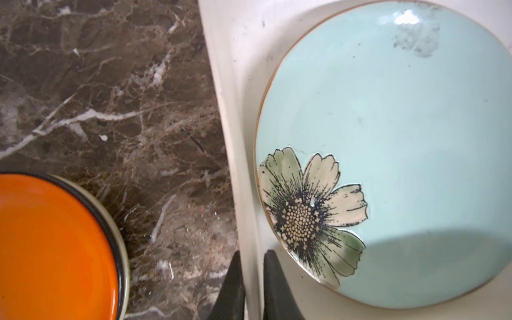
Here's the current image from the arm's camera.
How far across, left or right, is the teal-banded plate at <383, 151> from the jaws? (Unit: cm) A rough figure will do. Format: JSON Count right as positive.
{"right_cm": 10}
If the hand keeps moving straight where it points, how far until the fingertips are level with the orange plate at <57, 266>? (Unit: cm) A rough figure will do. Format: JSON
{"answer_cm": 3}
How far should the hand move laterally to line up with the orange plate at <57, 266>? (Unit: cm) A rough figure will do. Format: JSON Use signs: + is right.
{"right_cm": -15}
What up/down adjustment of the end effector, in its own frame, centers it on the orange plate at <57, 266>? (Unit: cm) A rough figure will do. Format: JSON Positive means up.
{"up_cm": -4}
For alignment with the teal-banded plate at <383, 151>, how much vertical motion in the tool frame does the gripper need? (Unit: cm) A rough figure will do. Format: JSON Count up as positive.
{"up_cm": 3}
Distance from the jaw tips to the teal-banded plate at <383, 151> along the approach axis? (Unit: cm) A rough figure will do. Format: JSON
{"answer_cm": 6}
